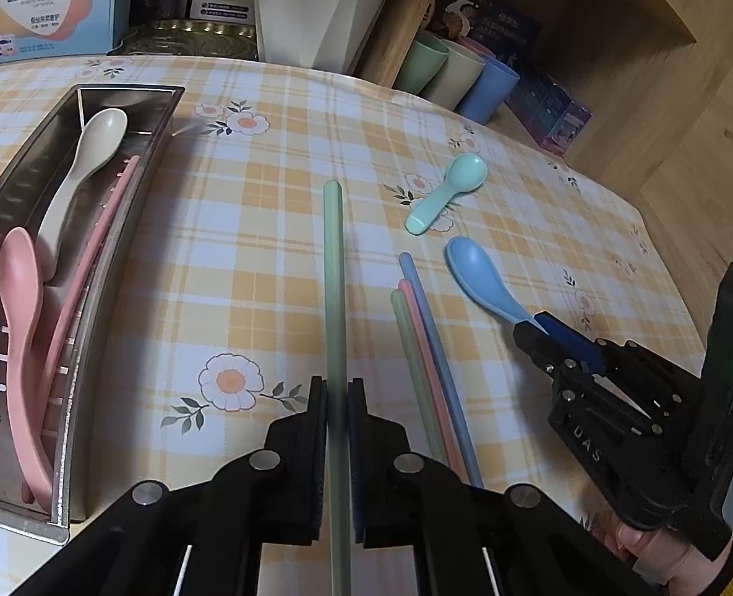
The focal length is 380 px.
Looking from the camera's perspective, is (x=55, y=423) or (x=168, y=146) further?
(x=168, y=146)

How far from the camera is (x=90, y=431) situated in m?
0.128

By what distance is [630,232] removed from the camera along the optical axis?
51.9 cm

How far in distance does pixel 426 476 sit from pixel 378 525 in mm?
16

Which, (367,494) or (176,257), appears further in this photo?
(176,257)

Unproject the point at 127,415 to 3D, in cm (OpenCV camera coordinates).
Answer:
(-10.7, 5.4, 14.2)

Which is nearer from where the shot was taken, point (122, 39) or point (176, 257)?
point (176, 257)

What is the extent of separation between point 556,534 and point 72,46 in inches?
24.86

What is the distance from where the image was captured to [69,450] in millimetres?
94

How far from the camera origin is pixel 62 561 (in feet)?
0.127

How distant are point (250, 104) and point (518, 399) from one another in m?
0.334

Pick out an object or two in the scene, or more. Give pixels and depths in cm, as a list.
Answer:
- pink chopstick (78, 275): 16.2 cm
- desk (245, 225): 22.9 cm
- cream spoon (81, 169): 18.5 cm
- blue spoon (480, 278): 26.5 cm
- mint spoon (446, 191): 29.9 cm
- pink spoon (23, 324): 12.4 cm

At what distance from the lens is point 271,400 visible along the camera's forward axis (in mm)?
175

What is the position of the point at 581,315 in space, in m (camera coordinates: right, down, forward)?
(0.201, 0.017, 0.315)

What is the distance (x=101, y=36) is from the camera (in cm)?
32.1

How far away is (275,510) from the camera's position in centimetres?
6.7

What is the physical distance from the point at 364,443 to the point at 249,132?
0.280 meters

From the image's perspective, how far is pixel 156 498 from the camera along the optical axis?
0.060 m
